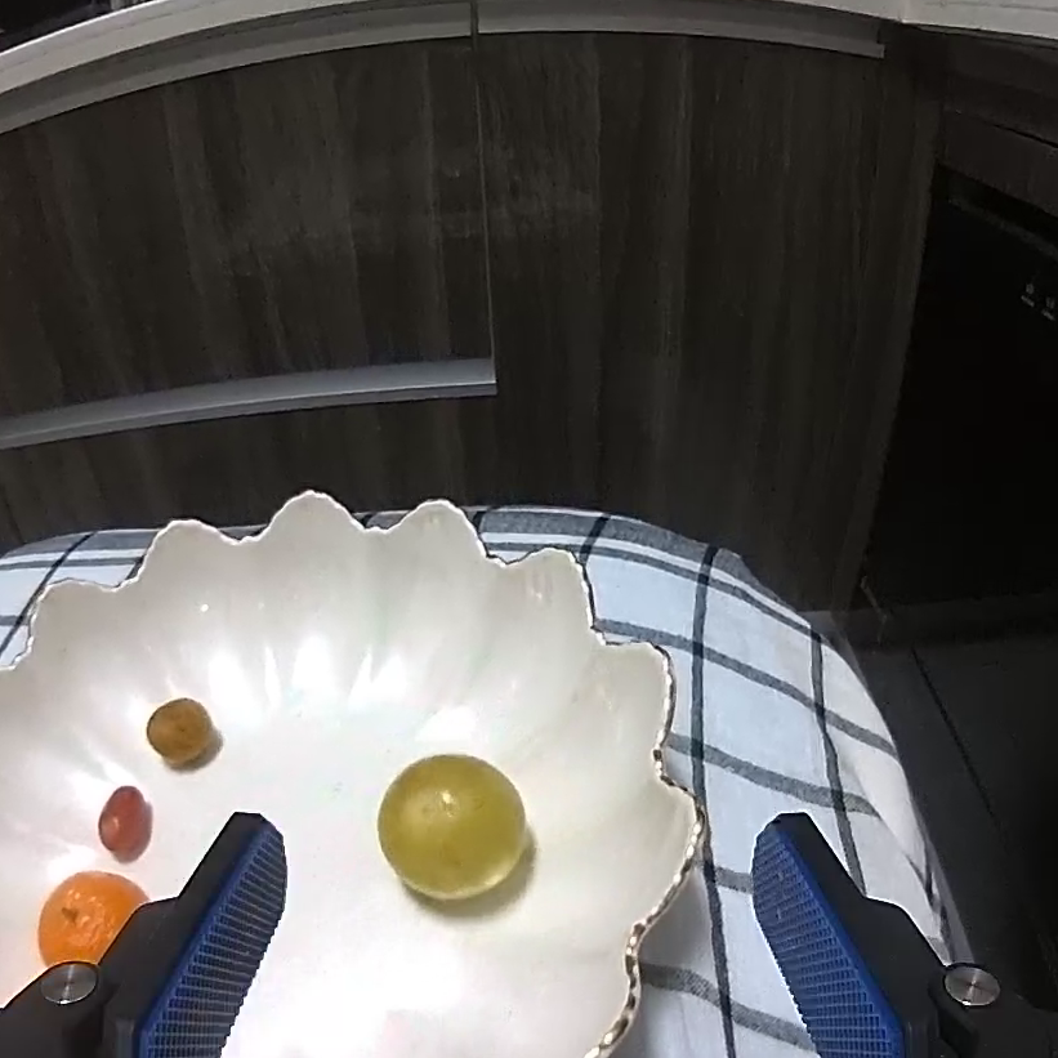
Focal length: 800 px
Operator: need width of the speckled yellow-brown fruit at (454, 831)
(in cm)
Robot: 4.7
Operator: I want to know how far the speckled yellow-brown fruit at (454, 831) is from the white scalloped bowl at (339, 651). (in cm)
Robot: 12.0
